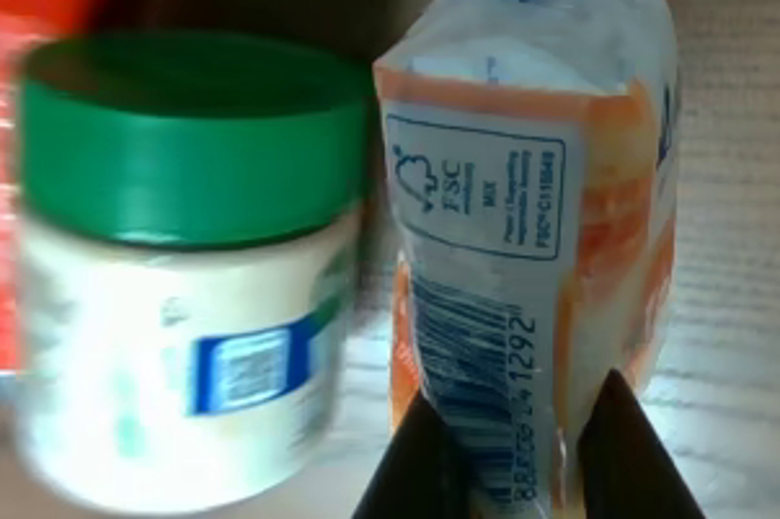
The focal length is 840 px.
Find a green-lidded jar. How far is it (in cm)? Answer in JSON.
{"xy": [192, 130], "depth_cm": 14.2}
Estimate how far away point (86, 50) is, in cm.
16.7
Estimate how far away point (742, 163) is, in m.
0.191
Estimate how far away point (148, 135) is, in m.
0.141
